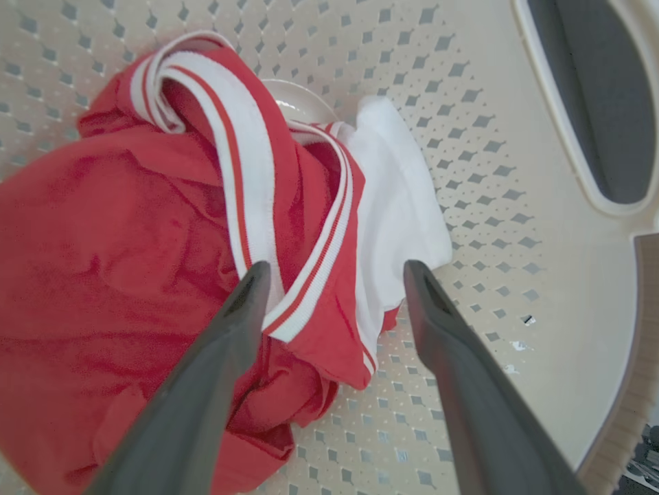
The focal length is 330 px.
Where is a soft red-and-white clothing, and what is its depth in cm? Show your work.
Pixel: (99, 261)
Opposite edges: (2, 452), (384, 99)
Apparent span = sqrt((384 - 2)**2 + (452 - 99)**2) = 520 px
Actual span ~ 25.3 cm
Distance from the camera = focal length * actual span / apparent span = 330 * 25.3 / 520 = 16.1 cm
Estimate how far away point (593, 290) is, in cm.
12.6
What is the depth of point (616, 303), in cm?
11.8
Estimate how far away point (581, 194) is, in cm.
12.0
